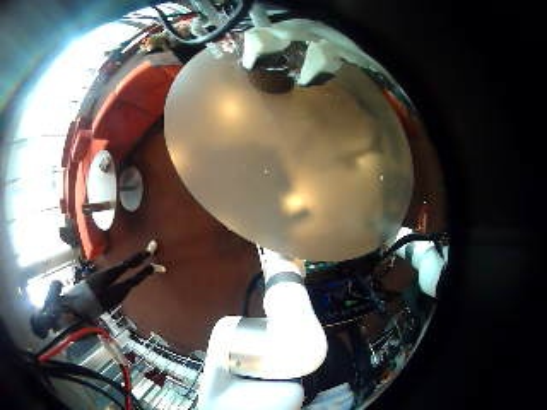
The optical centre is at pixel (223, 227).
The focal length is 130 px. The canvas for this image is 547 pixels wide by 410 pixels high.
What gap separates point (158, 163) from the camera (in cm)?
122.5

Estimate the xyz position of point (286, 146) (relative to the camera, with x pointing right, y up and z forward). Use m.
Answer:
(0.144, 0.184, 0.238)

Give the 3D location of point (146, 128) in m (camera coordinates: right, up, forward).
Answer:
(-0.935, 1.216, 1.165)

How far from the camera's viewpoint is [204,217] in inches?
47.02

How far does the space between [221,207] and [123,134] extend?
171.4 centimetres

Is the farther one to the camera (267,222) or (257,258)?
(257,258)

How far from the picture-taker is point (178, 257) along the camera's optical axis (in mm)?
1396

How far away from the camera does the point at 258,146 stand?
25.7cm

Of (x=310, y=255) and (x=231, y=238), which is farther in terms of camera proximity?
(x=231, y=238)

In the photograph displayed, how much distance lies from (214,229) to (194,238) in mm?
248

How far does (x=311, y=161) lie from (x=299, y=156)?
30 millimetres

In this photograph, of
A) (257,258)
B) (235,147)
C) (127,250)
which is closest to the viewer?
(235,147)

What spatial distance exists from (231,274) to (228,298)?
1.103ft

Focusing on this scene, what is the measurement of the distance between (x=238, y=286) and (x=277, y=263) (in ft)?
3.577

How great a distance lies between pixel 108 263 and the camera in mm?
2169

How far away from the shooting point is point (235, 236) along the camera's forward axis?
3.766ft

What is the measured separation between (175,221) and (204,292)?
898 mm

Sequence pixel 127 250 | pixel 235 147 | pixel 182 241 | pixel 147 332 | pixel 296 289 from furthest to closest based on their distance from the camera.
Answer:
pixel 147 332 → pixel 127 250 → pixel 182 241 → pixel 235 147 → pixel 296 289

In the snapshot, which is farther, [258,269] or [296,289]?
[258,269]

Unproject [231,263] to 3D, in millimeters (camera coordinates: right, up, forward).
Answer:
(91, -356, 1217)

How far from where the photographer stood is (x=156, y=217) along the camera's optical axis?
4.523 ft

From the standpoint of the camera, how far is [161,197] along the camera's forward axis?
1298 millimetres

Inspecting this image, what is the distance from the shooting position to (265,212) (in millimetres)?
289
